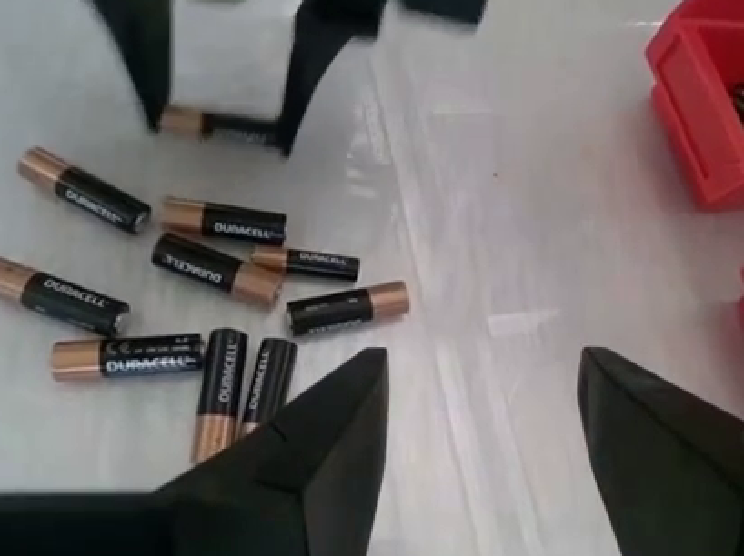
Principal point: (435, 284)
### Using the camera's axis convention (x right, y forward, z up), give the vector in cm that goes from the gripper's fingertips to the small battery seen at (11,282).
[-15.8, 9.6, 1.7]

